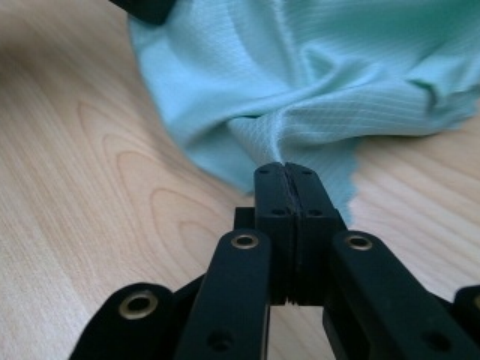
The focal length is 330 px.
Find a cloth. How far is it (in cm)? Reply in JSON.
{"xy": [281, 78], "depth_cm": 14.7}
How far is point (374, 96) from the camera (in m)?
0.13
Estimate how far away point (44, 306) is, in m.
0.12
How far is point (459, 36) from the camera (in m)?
0.15
